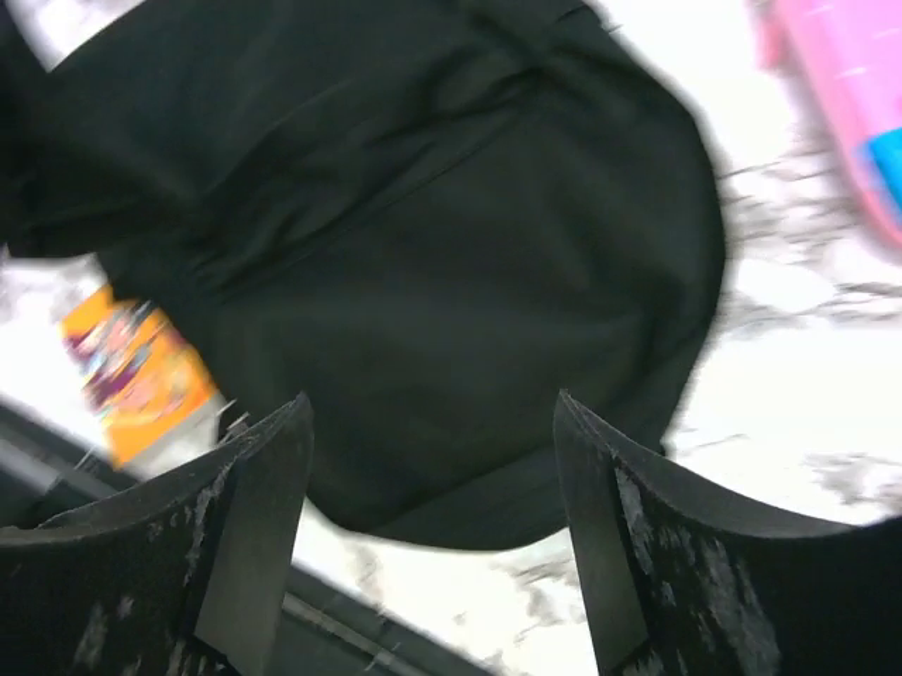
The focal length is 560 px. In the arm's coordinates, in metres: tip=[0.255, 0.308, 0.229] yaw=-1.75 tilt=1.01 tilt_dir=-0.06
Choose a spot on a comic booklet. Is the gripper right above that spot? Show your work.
Comic booklet: at (145, 380)
Where the gripper would land: (500, 412)
Offset right in the image ~ -0.260 m
Offset up in the image ~ 0.025 m
Image right, in the arm's axes = (cos(yaw), sin(yaw)) = (cos(-1.75), sin(-1.75)) = (-0.178, -0.984)
Image up, in the arm's axes = (-sin(yaw), cos(yaw)) = (0.984, -0.178)
Move = offset right * image right + offset up * image up = -0.260 * (-0.178, -0.984) + 0.025 * (0.984, -0.178) = (0.071, 0.251) m
Target = tip + move = (0.255, 0.308) + (0.071, 0.251) = (0.326, 0.559) m
Length of the move = sqrt(0.071**2 + 0.251**2) = 0.261 m
Lined up (within 0.02 m)? 0.261 >= 0.02, so no
